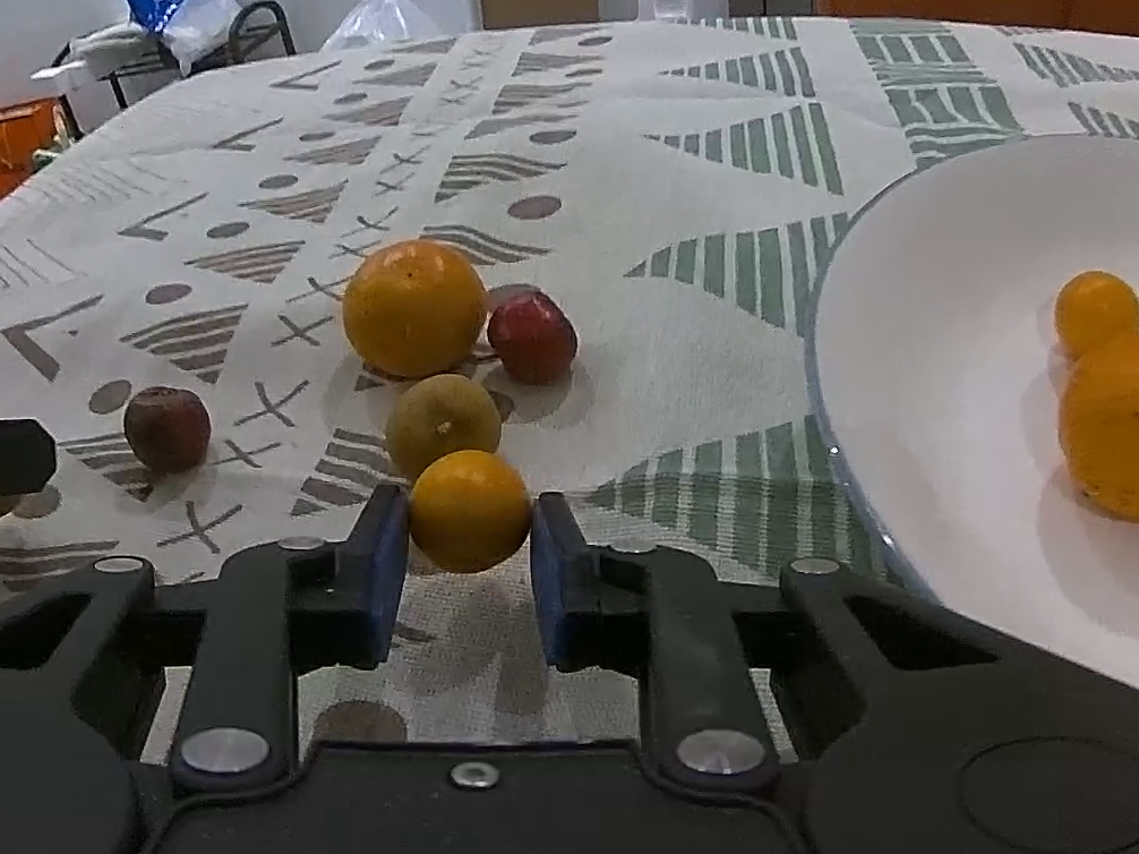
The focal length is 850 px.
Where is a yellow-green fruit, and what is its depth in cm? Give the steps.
Pixel: (447, 413)
Edge pixels: (386, 442), (494, 402)
Span in pixels = √((494 - 386)² + (442 - 402)²) = 115 px
True span ≈ 2.8 cm
Distance from the camera = focal length · true span / span in pixels = 850 · 2.8 / 115 = 20.7 cm
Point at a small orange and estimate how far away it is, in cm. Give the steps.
Pixel: (472, 505)
Edge pixels: (425, 555), (512, 468)
Span in pixels = √((512 - 425)² + (555 - 468)²) = 123 px
True span ≈ 2.0 cm
Distance from the camera = focal length · true span / span in pixels = 850 · 2.0 / 123 = 13.8 cm
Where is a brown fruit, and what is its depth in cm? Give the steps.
Pixel: (164, 424)
Edge pixels: (167, 387), (167, 474)
Span in pixels = 474 - 387 = 87 px
True span ≈ 2.4 cm
Distance from the camera = focal length · true span / span in pixels = 850 · 2.4 / 87 = 23.4 cm
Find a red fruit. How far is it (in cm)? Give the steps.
Pixel: (529, 331)
Edge pixels: (509, 298), (557, 379)
Span in pixels = √((557 - 509)² + (379 - 298)²) = 94 px
True span ≈ 2.5 cm
Distance from the camera = focal length · true span / span in pixels = 850 · 2.5 / 94 = 22.6 cm
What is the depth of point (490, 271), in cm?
27.3
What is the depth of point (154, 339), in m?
0.279
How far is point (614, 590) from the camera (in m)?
0.097
